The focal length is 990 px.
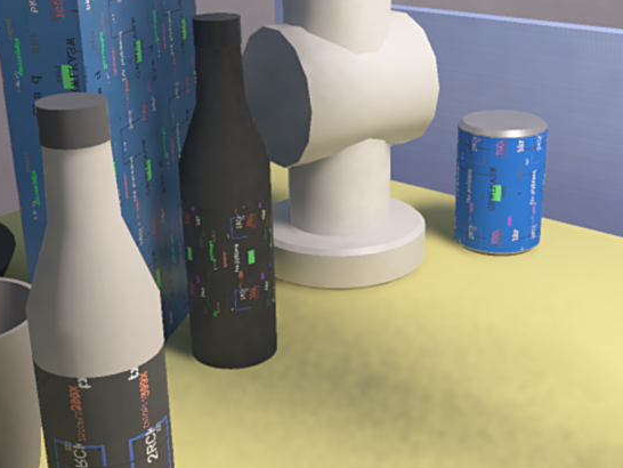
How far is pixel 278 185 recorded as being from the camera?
101.6 cm

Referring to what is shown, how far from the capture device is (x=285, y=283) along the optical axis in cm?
79.2

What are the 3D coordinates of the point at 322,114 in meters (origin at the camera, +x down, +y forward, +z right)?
(-0.087, 0.720, 0.008)

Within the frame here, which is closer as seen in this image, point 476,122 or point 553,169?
point 476,122

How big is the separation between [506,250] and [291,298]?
192mm

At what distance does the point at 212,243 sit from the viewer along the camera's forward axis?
2.074 feet

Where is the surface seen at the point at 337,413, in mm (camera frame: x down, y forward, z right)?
(111, 612, 16)

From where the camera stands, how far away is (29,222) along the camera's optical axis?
23.62 inches

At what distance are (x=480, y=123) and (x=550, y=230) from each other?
0.448ft

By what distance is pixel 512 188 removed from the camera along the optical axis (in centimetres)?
80.6

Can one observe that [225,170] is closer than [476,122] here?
Yes

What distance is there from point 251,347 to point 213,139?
5.72 inches

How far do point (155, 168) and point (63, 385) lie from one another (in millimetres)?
253

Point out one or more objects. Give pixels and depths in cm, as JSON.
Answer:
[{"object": "can", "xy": [500, 182], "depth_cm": 80.5}, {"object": "bottle", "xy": [98, 354], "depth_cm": 42.7}]

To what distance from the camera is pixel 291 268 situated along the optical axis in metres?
0.780

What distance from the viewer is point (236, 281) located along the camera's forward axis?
25.26 inches

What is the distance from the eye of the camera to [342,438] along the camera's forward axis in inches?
23.07

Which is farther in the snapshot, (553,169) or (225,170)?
(553,169)
